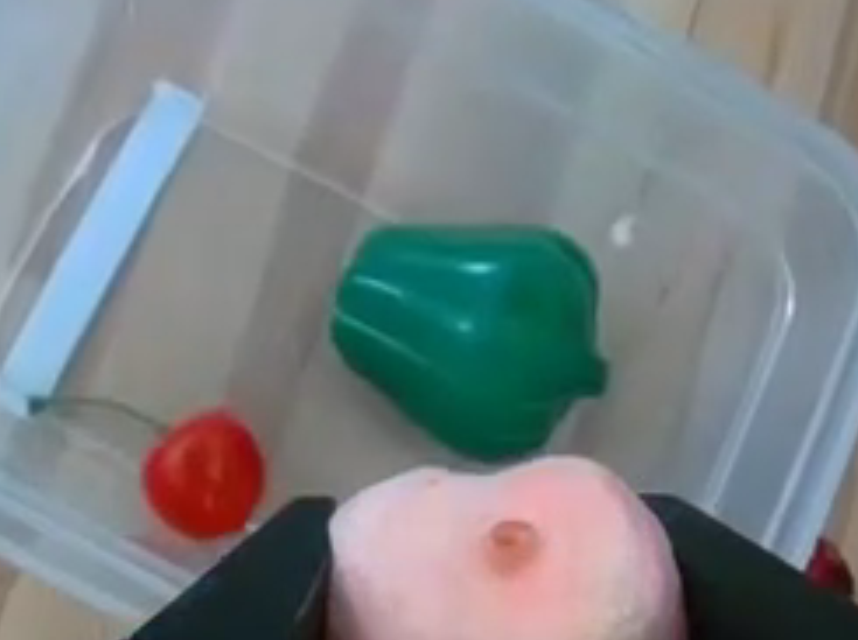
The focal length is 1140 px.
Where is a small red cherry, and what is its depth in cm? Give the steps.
Pixel: (201, 470)
Endpoints: (162, 522), (251, 433)
Apparent span = sqrt((251 - 162)^2 + (522 - 433)^2) = 126 px
Real span: about 2.6 cm
Distance = focal length * real span / apparent span = 1140 * 2.6 / 126 = 23.5 cm
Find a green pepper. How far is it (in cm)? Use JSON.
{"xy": [471, 330], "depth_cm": 22.2}
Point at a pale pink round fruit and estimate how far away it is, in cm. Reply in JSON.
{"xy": [506, 638], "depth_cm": 8.4}
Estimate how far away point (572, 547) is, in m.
0.09
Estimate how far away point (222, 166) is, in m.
0.26
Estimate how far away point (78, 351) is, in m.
0.25
